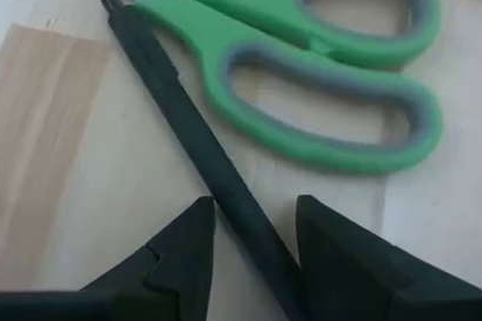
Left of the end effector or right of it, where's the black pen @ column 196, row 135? It's left for the black pen @ column 196, row 135.
